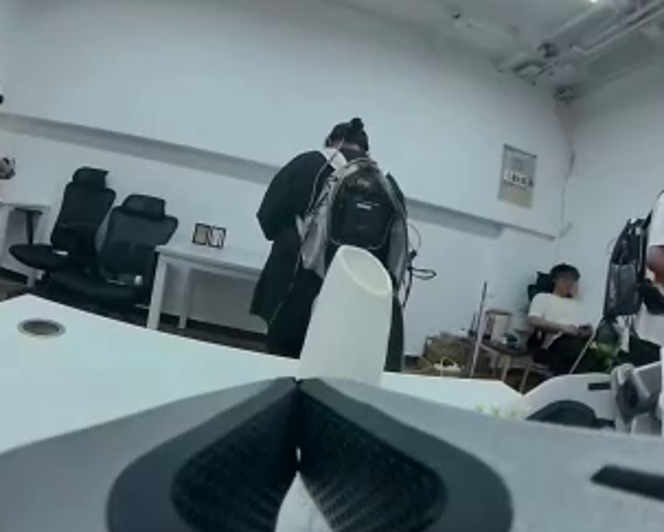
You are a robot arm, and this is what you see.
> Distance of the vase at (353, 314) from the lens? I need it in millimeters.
~262 millimeters
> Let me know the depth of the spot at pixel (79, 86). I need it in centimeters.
~204.3 centimeters
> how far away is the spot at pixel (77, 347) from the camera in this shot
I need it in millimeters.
~371 millimeters
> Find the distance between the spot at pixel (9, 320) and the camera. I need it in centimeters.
~34.6 centimeters
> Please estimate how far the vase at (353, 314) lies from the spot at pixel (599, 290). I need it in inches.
~131.5 inches
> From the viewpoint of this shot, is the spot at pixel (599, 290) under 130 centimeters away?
no
